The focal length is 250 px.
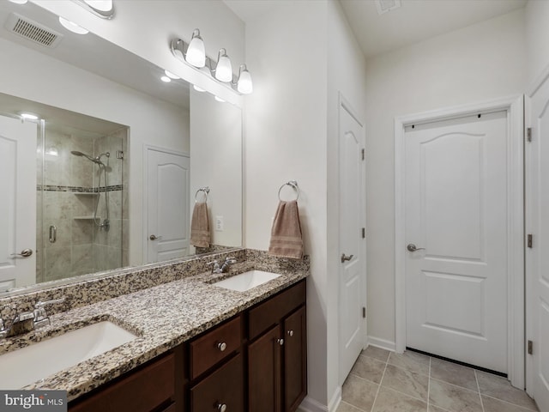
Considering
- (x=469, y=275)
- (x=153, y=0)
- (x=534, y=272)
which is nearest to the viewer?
(x=153, y=0)

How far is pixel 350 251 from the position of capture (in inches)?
79.5

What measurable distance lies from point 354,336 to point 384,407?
51cm

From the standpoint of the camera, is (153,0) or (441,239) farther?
(441,239)

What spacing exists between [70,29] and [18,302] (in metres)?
1.13

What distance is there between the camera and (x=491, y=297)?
2.00 meters

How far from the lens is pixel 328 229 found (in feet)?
5.28

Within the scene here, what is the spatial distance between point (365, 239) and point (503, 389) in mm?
1409

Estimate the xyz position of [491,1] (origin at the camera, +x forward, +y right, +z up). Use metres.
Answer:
(1.79, 1.54, 1.46)

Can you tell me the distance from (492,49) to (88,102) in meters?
2.78

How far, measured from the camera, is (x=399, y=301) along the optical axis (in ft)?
7.48

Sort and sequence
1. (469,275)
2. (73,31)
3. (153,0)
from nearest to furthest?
(73,31) < (153,0) < (469,275)

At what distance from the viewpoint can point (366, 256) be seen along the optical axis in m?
2.43

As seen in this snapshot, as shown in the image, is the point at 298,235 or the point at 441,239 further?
the point at 441,239

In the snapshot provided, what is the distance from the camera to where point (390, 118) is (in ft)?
7.68

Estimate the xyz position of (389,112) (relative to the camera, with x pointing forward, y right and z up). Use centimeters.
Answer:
(235, 107, 88)

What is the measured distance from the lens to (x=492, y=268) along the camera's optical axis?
199 centimetres

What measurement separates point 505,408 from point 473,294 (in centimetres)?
74

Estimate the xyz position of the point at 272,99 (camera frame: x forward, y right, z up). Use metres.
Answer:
(1.82, -0.02, 0.78)

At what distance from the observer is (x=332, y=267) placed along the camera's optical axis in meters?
1.67

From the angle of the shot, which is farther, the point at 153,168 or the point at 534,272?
the point at 534,272

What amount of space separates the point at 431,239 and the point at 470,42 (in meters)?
1.64

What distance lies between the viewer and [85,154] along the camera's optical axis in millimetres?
1133
